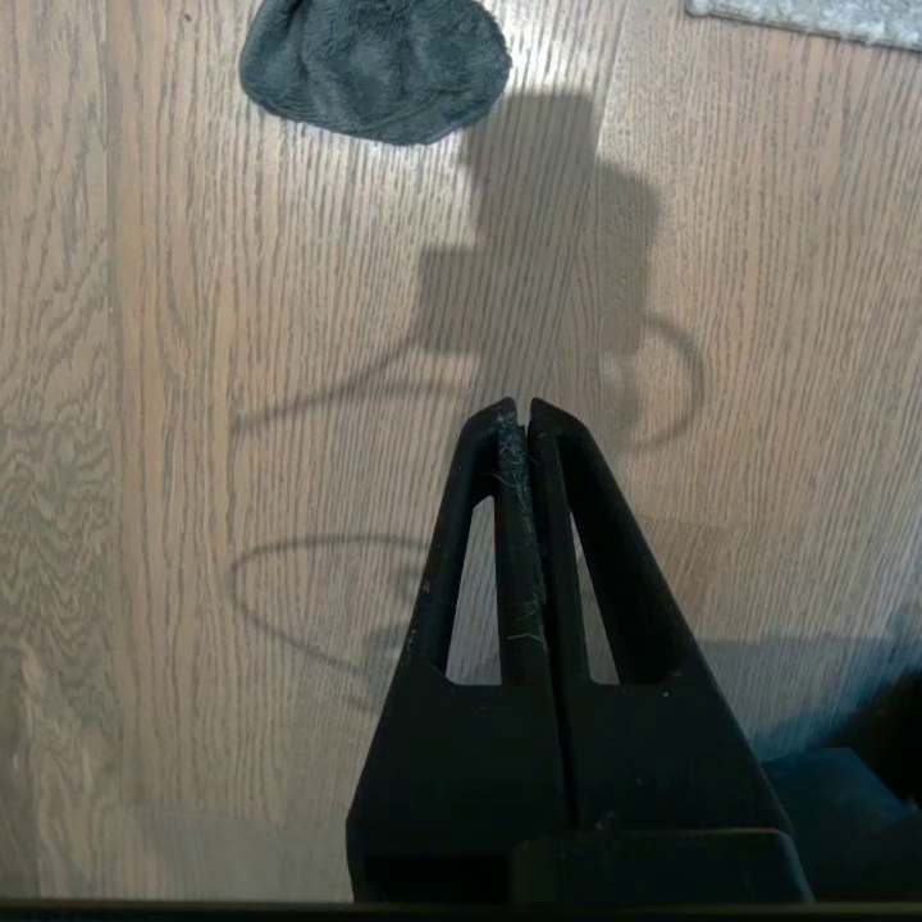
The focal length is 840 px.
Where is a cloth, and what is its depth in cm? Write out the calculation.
Pixel: (373, 65)
Endpoints: (238, 73), (510, 73)
Apparent size = 510 - 238 = 272 px
Physical size ≈ 13.2 cm
Depth = focal length · physical size / apparent size = 840 · 13.2 / 272 = 40.8 cm
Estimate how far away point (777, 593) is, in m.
0.540
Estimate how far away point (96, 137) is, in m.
0.440
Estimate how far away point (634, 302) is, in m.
0.467
